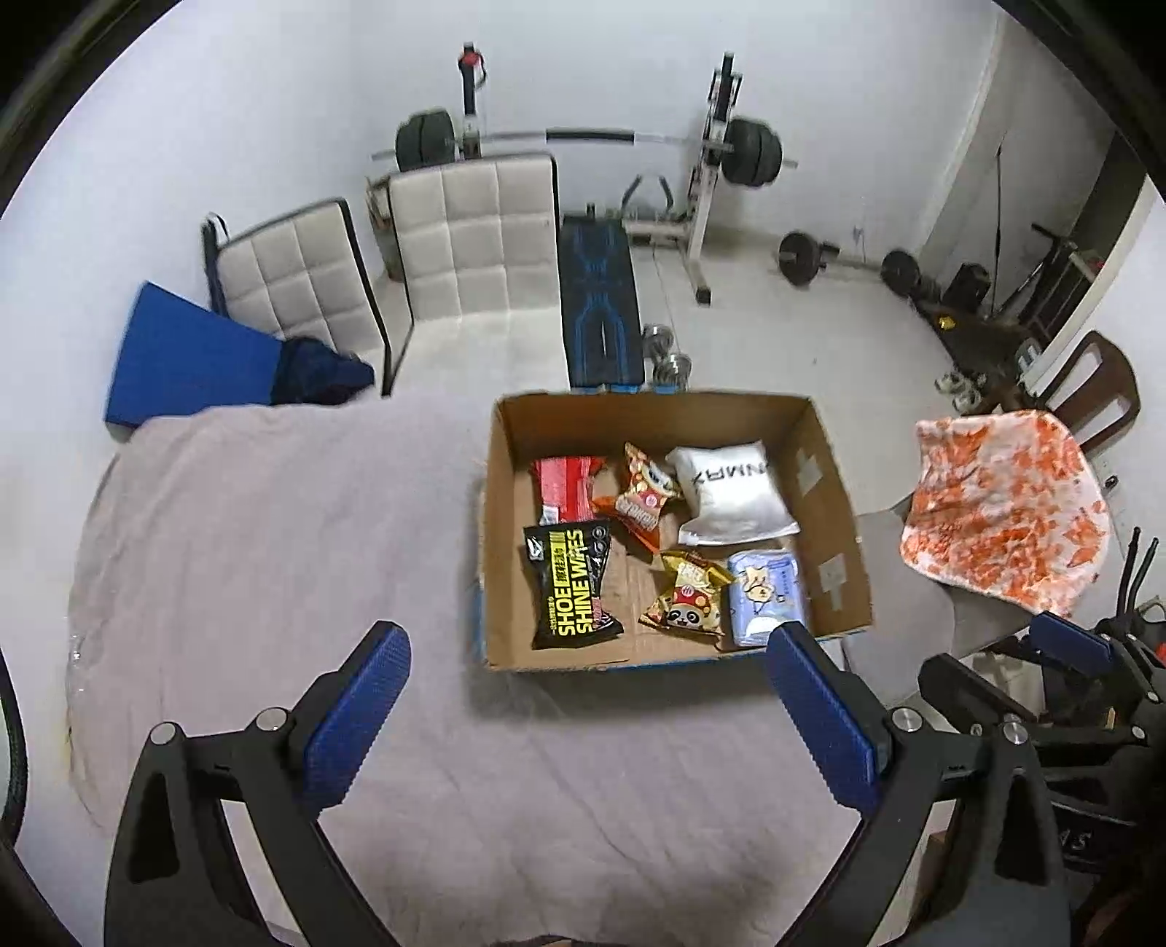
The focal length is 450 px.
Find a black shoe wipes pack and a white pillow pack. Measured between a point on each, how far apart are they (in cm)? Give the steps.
Black shoe wipes pack: at (573, 587), depth: about 41.6 cm
White pillow pack: at (733, 496), depth: about 43.1 cm
Gap across the image: about 18.1 cm
Depth gap = 43.1 - 41.6 = 1.5 cm
Total distance = sqrt(gap across the image^2 + depth gap^2) = sqrt(18.1^2 + 1.5^2) = 18.2 cm
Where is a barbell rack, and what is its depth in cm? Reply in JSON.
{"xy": [584, 136], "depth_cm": 130.3}
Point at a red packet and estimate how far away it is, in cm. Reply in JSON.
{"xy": [565, 485], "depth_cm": 46.2}
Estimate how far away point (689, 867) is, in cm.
31.0
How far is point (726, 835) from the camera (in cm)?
32.7
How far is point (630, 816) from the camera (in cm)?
33.9
